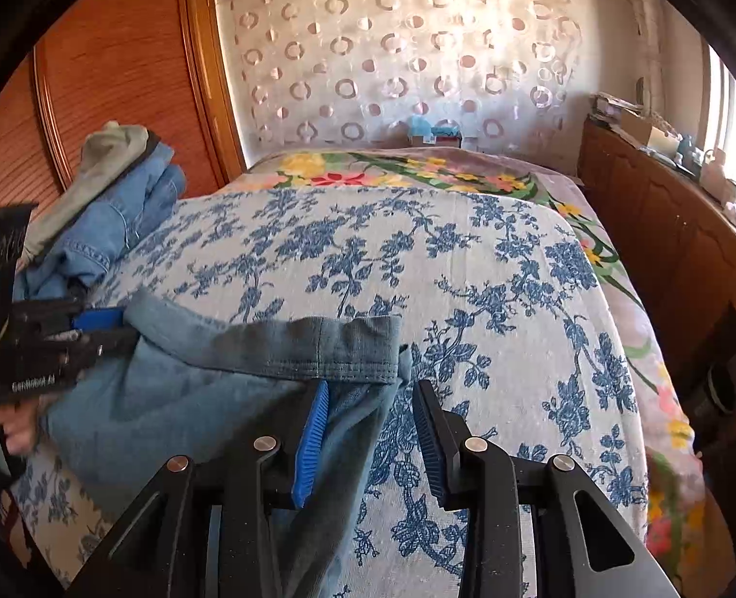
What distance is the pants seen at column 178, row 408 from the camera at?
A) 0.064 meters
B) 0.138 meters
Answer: B)
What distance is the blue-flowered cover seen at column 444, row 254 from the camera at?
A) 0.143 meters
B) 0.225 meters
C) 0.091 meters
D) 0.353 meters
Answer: B)
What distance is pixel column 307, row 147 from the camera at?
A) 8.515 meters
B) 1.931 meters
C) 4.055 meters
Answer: B)
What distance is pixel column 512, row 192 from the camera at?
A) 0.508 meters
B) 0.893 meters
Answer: B)
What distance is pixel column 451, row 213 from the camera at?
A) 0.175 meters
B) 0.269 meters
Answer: B)
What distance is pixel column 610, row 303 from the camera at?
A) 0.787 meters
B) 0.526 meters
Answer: B)
